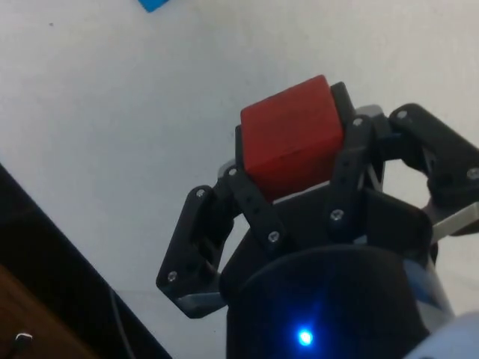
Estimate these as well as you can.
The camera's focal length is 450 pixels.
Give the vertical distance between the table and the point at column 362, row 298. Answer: 337 millimeters
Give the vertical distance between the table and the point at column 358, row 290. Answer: 335 millimeters
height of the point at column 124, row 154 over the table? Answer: 0 millimeters
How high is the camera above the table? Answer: 396 millimeters
